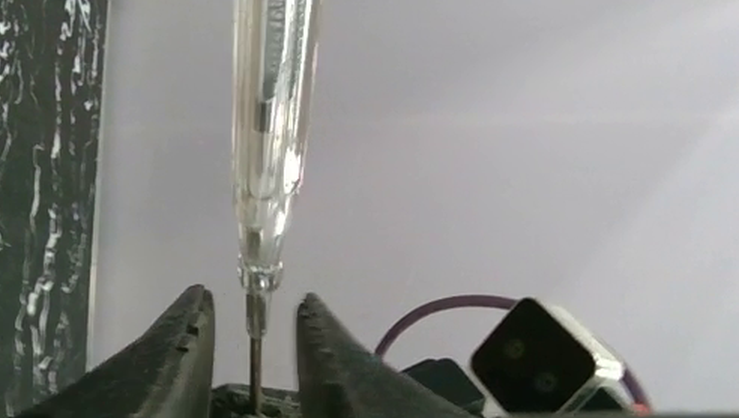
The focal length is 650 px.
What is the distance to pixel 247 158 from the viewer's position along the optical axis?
106mm

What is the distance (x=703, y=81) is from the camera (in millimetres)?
845

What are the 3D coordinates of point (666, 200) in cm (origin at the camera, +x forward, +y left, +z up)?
(82.0, -34.0, 0.9)

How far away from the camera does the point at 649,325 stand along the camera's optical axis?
2.607 feet

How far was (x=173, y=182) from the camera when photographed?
809 millimetres

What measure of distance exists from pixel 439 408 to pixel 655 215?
2.625ft

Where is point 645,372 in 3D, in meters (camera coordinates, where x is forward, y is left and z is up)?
(0.788, -0.308, -0.186)

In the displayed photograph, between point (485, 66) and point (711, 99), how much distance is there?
26.1 cm

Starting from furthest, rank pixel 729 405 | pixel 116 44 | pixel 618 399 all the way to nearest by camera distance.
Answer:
pixel 116 44, pixel 729 405, pixel 618 399

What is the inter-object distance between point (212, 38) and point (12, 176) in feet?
1.28

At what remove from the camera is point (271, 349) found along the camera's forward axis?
0.78 m

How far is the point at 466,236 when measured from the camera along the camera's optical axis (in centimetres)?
81.4

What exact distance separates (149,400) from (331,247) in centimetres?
72.5

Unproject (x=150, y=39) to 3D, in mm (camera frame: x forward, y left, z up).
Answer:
(843, 294, 228)

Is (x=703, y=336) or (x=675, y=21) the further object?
(x=675, y=21)

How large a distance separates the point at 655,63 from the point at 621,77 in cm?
4.3

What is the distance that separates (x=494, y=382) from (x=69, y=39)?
58.3 cm

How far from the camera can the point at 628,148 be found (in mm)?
833

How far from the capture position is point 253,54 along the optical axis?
0.308 ft

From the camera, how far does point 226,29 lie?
2.786 ft

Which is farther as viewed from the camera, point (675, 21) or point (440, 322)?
point (675, 21)

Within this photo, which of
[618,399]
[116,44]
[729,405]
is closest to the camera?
[618,399]
